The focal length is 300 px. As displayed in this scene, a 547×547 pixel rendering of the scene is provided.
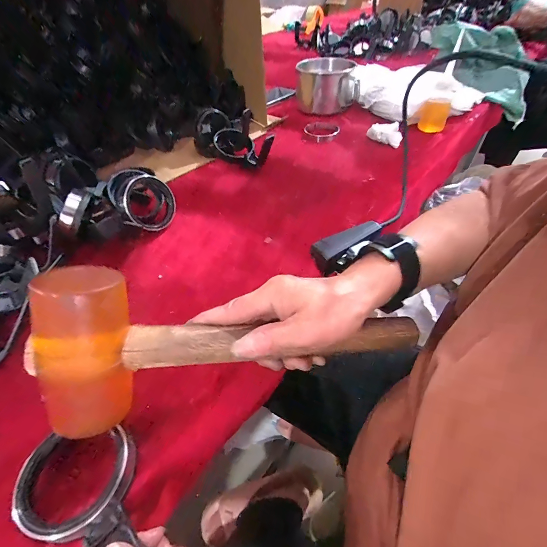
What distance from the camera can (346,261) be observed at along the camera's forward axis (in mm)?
284

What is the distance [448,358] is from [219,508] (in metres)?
0.61

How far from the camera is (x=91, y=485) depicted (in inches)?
8.43

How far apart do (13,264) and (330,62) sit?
0.76 metres

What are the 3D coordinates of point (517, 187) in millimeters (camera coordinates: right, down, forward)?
(203, -72, 247)

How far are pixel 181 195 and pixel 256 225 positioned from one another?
157 mm

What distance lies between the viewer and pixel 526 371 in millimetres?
175

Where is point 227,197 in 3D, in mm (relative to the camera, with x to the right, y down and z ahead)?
(-88, -144, 566)

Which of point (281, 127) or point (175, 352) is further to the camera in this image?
point (281, 127)

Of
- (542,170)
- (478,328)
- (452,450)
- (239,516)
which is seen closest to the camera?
(452,450)

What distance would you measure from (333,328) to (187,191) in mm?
426

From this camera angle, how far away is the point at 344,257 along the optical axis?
0.28m

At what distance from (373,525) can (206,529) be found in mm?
485

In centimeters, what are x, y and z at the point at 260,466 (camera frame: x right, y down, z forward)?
(-3.4, 51.2, 78.6)

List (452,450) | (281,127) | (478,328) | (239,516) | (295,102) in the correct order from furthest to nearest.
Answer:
(295,102)
(281,127)
(239,516)
(478,328)
(452,450)

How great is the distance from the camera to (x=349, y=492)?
0.29 metres

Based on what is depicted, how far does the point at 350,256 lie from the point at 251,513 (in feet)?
1.84

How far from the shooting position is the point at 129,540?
0.19m

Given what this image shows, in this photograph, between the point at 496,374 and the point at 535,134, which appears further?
the point at 535,134

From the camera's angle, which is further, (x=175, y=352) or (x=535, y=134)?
(x=535, y=134)

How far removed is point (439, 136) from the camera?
2.048 ft

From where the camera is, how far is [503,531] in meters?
0.15

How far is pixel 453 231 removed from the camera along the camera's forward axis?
25.2 centimetres
